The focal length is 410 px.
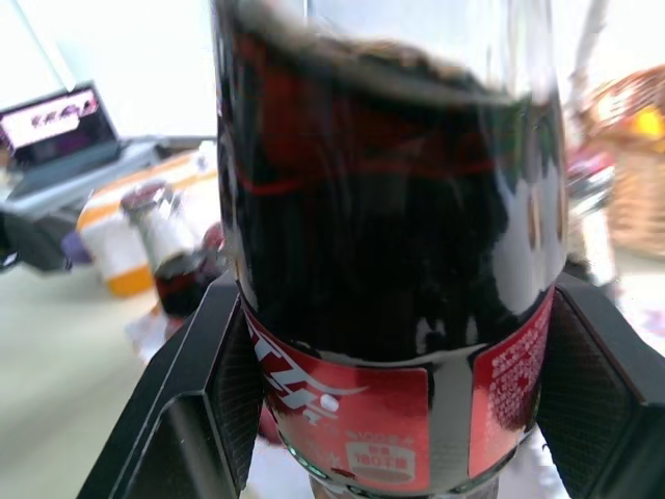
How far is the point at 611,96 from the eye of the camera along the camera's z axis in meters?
0.362

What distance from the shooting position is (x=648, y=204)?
304 mm

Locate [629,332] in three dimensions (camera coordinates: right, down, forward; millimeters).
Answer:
(45, 13, 61)

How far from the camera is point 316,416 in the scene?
0.060 meters

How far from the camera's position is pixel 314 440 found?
6.4cm

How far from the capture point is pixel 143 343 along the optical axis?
0.264 m

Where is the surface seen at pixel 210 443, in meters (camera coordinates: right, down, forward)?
(-0.017, 0.028, 0.059)

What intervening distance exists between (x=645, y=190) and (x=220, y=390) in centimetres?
35.3

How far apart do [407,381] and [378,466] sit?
17 mm

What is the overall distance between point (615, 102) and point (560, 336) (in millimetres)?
381

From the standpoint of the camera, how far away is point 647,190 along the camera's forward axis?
0.299m

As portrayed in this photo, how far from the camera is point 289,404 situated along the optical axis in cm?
6.3

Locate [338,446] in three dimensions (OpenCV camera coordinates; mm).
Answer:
(2, 30, 62)

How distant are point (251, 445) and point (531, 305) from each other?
1.99 inches

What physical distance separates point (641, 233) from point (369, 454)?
353mm

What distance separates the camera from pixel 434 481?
2.46 inches

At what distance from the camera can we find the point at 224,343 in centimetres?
6.3
